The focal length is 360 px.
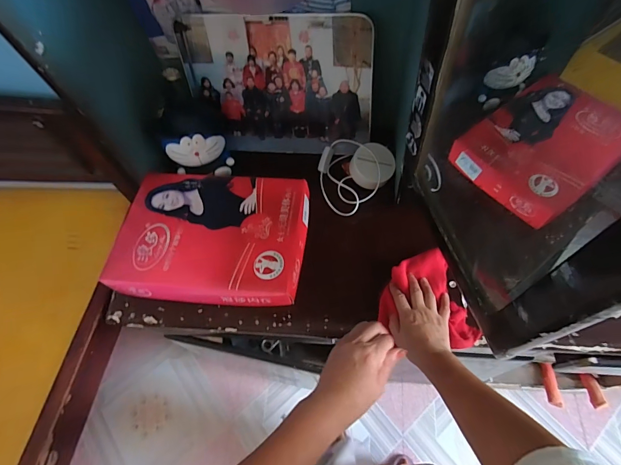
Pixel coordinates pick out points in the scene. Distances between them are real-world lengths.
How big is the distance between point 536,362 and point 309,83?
3.915ft

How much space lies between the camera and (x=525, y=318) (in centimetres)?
36.4

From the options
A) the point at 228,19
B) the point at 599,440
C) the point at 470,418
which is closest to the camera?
the point at 470,418

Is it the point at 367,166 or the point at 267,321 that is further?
the point at 367,166

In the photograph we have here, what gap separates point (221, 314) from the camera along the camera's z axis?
694 mm

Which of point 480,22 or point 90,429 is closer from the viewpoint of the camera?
point 480,22

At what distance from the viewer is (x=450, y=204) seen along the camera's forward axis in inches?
32.85

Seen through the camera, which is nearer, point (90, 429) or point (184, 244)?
point (184, 244)

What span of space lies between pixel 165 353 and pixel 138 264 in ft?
3.031

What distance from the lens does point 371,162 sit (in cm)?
74.4

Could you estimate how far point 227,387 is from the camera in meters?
1.399

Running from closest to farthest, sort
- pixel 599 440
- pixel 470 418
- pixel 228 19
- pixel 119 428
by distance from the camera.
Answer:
1. pixel 470 418
2. pixel 228 19
3. pixel 599 440
4. pixel 119 428

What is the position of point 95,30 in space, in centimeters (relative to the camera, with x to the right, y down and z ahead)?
(-36.4, -34.7, 61.6)

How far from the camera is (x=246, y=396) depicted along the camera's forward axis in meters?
1.385

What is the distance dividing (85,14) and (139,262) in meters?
0.426

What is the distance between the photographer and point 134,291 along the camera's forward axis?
68.5 centimetres

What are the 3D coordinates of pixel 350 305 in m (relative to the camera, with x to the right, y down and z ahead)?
(0.079, 0.135, 0.677)

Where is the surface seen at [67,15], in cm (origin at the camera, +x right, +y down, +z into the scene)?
(-37.6, -34.1, 56.7)

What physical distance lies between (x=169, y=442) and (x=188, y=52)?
1313 mm

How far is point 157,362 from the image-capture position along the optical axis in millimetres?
1462

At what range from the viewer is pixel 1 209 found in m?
1.359

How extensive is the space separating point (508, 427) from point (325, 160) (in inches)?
22.98

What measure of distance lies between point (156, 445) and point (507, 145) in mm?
1498
